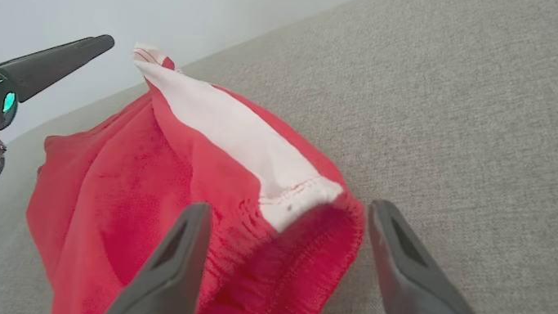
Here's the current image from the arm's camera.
nearest to cam (the spot at pixel <340, 127>|the spot at pixel <409, 41>): spot at pixel <340, 127>
nearest to cam (the spot at pixel <37, 42>|the spot at pixel <7, 307>): spot at pixel <7, 307>
nearest to cam (the spot at pixel <356, 295>|the spot at pixel <183, 290>): spot at pixel <183, 290>
range to the spot at pixel <557, 132> (cm): 14.7
Euclidean distance the spot at pixel <183, 290> to the spot at pixel <409, 41> (cm): 21.2
3D dist the spot at pixel <37, 42> to the spot at pixel <356, 295> (cm): 73.5
